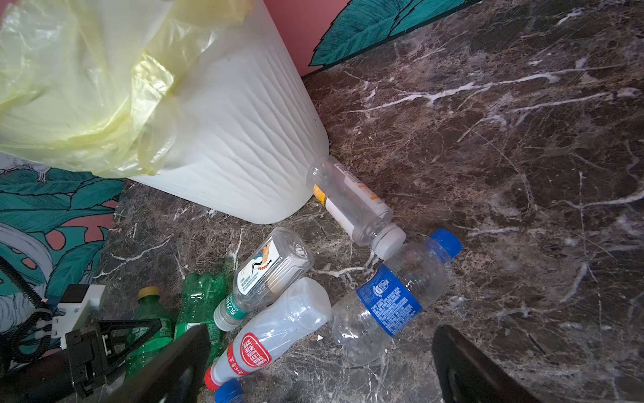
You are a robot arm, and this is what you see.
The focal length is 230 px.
Question: Going to the red-label bottle seen at x=272, y=335 after the blue-cap bottle seen at x=390, y=300, would the gripper head left or right?
(A) right (B) left
Answer: (B) left

Question: Moving from the blue-cap bottle seen at x=390, y=300 to the red-label bottle seen at x=272, y=335, does the horizontal pixel coordinate increase?
(A) yes (B) no
Answer: (B) no

